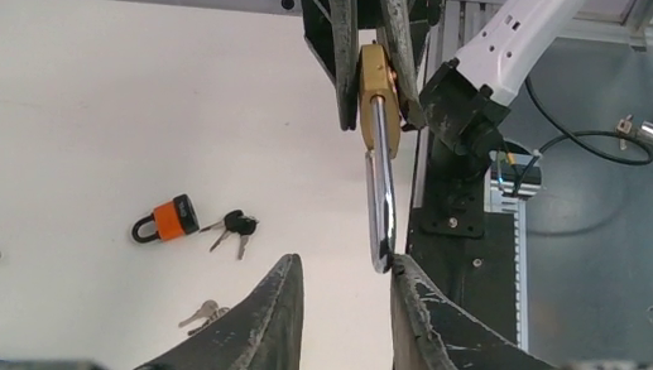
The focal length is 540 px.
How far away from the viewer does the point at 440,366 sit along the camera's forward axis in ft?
0.239

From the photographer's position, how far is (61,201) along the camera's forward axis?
0.663 metres

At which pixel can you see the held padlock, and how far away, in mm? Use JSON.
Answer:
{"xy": [378, 85], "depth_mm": 171}

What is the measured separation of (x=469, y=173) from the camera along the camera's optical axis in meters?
0.618

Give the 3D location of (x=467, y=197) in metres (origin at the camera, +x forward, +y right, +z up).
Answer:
(0.623, 0.165, -0.015)

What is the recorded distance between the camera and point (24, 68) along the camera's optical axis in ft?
2.605

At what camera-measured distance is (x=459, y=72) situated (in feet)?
1.754

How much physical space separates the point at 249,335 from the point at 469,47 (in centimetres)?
49.6

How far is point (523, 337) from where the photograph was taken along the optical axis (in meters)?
0.538

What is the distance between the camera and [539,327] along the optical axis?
54.5cm

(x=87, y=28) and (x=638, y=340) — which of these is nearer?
(x=638, y=340)

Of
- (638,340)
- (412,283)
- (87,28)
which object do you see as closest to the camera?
(412,283)

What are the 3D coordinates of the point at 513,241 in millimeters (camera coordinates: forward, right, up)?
(597, 210, -64)

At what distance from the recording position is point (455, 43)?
2.555 feet

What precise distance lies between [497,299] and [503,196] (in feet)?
0.429

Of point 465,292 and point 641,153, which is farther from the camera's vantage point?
point 641,153

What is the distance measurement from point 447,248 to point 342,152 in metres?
0.182

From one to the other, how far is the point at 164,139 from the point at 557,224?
1.620 feet
